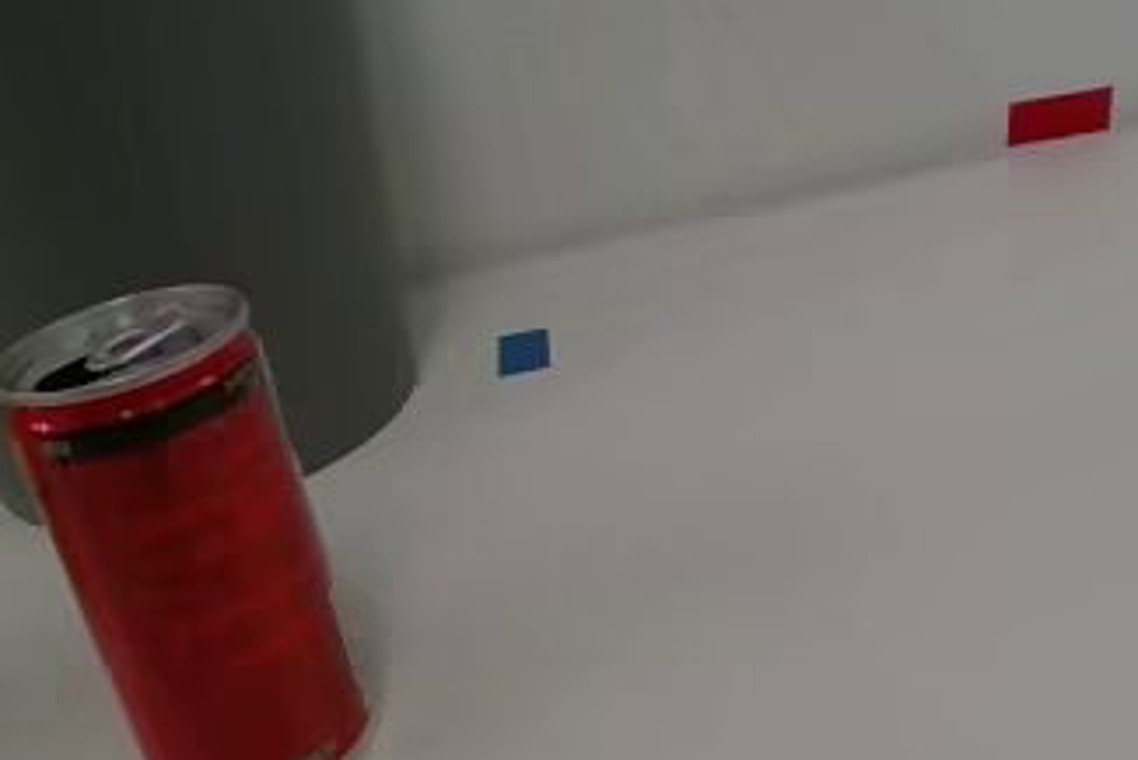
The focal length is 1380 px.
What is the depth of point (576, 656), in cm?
32.7
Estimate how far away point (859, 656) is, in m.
0.304
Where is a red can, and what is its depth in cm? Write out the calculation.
Pixel: (169, 478)
Edge pixels: (73, 594), (309, 516)
Size in pixels = √((309 − 73)² + (594 − 516)²) = 249 px
Actual size ≈ 5.0 cm
Distance from the camera = focal length × actual size / size in pixels = 1380 × 5.0 / 249 = 27.7 cm
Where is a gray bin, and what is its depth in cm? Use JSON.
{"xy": [22, 15], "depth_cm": 35.9}
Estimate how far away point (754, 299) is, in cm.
50.1
